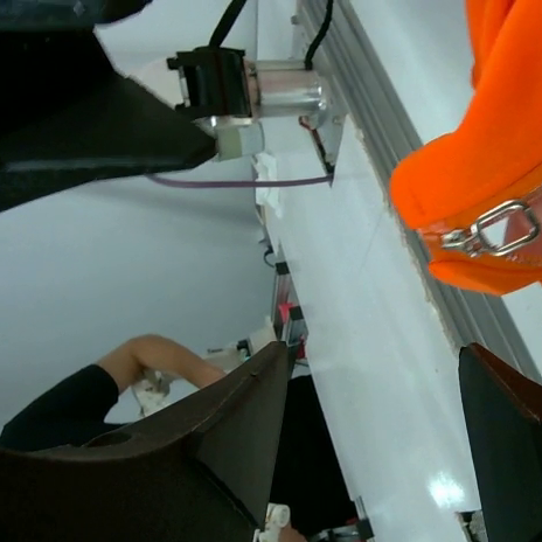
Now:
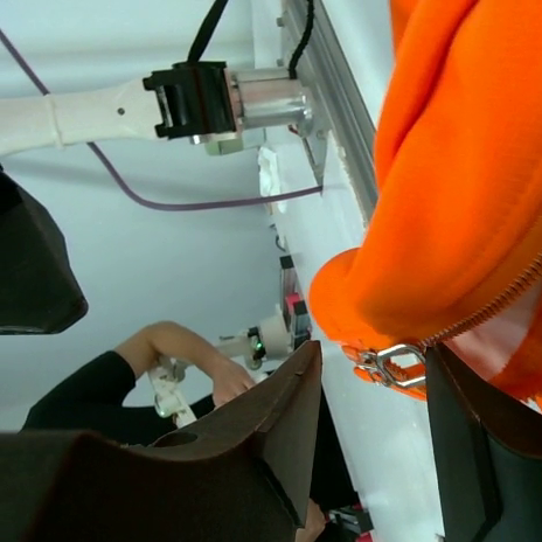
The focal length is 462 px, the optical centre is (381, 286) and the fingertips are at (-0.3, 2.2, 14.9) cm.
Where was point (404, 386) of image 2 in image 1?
[500, 255]
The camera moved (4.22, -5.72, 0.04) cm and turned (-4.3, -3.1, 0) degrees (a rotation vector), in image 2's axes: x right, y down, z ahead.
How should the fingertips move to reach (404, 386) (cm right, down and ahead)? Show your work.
In image 1: (500, 255)
Lens distortion: small
With the camera's turn undone = (500, 255) rotated by (4.3, 3.1, 0) degrees = (528, 219)
Shift in y = 219 - 386 = -167 px
Pixels from centre = 219 - 286 = -67 px
Depth = (focal length * move down - pixels from centre * move ahead) / shift = (462 * (-5.72) - (-67) * 0.04) / (-167) = (-2642.64 - (-2.68)) / (-167) = -2639.96 / (-167) = 15.8 cm
Right of the camera = (x - centre x) * depth / focal length = (404 - 381) * 15.8 / 462 = 0.8 cm
Down from the camera = (y - centre y) * depth / focal length = (386 - 286) * 15.8 / 462 = 3.4 cm
From the fingertips = (right, down, depth) - fingertips = (0.8, 3.4, 15.8) - (-0.3, 2.2, 14.9) = (1.1, 1.2, 0.9) cm
Would the fingertips close on that exact spot? maybe
